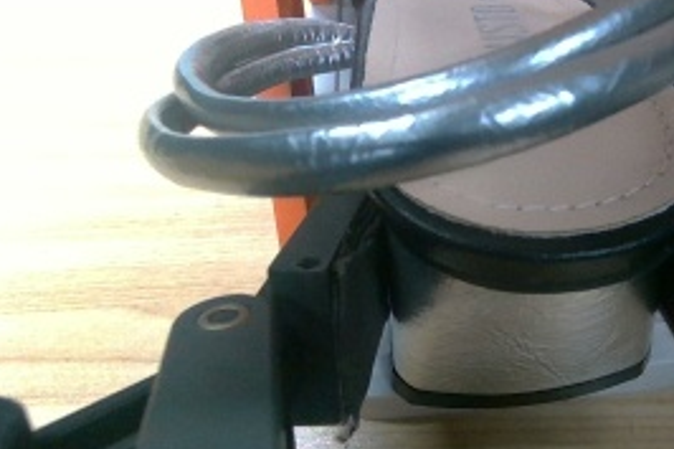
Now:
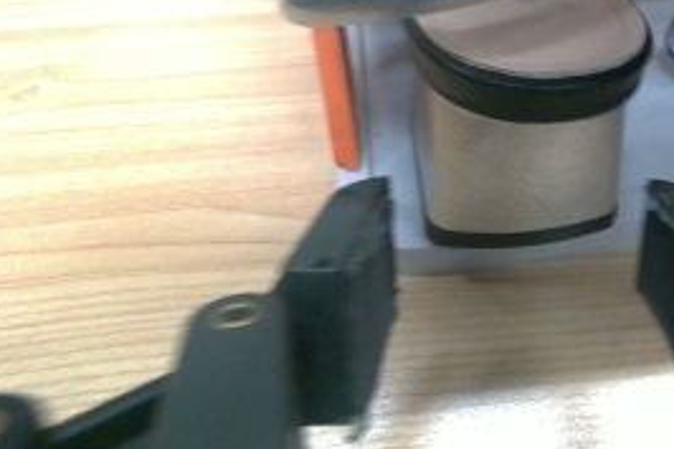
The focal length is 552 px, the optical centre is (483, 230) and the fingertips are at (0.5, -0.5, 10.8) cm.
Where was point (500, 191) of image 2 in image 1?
[489, 354]
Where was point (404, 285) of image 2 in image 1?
[368, 432]
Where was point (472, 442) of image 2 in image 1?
out of view
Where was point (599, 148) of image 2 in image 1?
[622, 306]
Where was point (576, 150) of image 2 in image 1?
[590, 314]
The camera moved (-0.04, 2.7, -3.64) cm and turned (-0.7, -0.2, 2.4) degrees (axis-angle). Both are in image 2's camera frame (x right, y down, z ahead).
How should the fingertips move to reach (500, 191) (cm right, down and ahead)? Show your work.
Match in image 1: (489, 354)
Lens distortion: small
With the camera's turn undone = (489, 354) rotated by (0.7, 0.2, -2.4) degrees = (496, 347)
Parallax in y = 347 - 191 = 156 px
Pixels from centre = 347 - 230 = 117 px
Depth = (focal length × move down - pixels from centre × move ahead) / parallax = (552 × 2.7 - 117 × (-3.64)) / 156 = (1490.4 - (-425.88)) / 156 = 1916.28 / 156 = 12.3 cm
Right of the camera = (x - centre x) × depth / focal length = (500 - 483) × 12.3 / 552 = 0.4 cm
Down from the camera = (y - centre y) × depth / focal length = (191 - 230) × 12.3 / 552 = -0.9 cm
From the fingertips = (right, down, depth) - fingertips = (0.4, -0.9, 12.3) - (0.5, -0.5, 10.8) = (-0.1, -0.4, 1.5) cm
Is that point where the fingertips would close? no
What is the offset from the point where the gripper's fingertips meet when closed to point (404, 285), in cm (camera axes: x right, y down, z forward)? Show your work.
Match in image 1: (368, 432)
Lens distortion: small
With the camera's turn undone = (368, 432) rotated by (0.7, 0.2, -2.4) degrees = (379, 429)
Parallax in y = 429 - 285 = 144 px
Pixels from centre = 429 - 230 = 199 px
Depth = (focal length × move down - pixels from centre × move ahead) / parallax = (552 × 2.7 - 199 × (-3.64)) / 144 = (1490.4 - (-724.36)) / 144 = 2214.76 / 144 = 15.4 cm
Right of the camera = (x - centre x) × depth / focal length = (404 - 483) × 15.4 / 552 = -2.2 cm
Down from the camera = (y - centre y) × depth / focal length = (285 - 230) × 15.4 / 552 = 1.5 cm
From the fingertips = (right, down, depth) - fingertips = (-2.2, 1.5, 15.4) - (0.5, -0.5, 10.8) = (-2.7, 2.0, 4.6) cm
Is that point where the fingertips would close? no
